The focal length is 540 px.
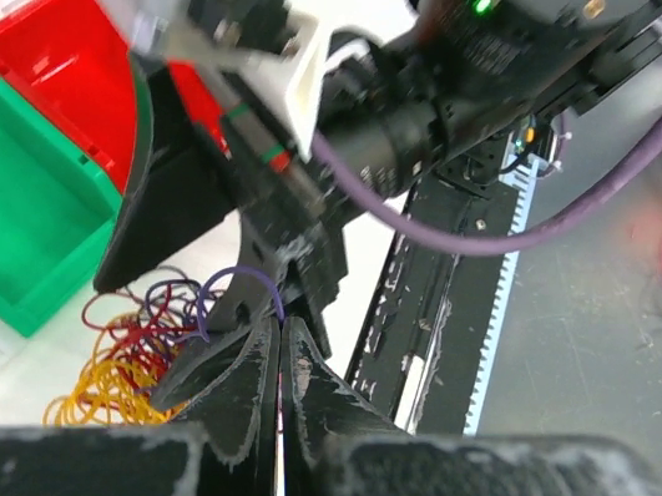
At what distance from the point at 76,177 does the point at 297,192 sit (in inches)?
11.97

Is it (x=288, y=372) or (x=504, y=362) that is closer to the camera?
(x=288, y=372)

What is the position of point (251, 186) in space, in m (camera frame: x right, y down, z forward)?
(-0.026, -0.020, 0.170)

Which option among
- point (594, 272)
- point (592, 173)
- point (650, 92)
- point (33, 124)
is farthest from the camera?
point (650, 92)

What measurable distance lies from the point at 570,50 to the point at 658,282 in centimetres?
56.9

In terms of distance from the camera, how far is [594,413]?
55.3 centimetres

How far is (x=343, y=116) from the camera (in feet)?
0.664

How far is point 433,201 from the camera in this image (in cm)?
56.3

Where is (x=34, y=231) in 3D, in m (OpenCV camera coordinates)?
(-0.244, -0.014, 0.423)

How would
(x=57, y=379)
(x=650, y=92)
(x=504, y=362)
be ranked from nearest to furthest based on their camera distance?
(x=57, y=379) < (x=504, y=362) < (x=650, y=92)

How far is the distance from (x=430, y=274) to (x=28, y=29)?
0.411 meters

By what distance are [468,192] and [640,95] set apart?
317mm

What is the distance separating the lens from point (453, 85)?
195mm

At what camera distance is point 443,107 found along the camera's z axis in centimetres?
20.8

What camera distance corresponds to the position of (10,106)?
14.78 inches

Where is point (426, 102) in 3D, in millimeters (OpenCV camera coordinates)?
(36, -55, 208)

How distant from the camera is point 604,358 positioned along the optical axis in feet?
1.891

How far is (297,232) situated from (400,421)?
37.3 cm

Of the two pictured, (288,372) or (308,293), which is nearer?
(288,372)

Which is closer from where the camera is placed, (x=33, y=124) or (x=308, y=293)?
(x=308, y=293)

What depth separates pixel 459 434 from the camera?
1.631 feet

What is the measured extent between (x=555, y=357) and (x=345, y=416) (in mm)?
535

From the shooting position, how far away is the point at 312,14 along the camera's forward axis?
141mm
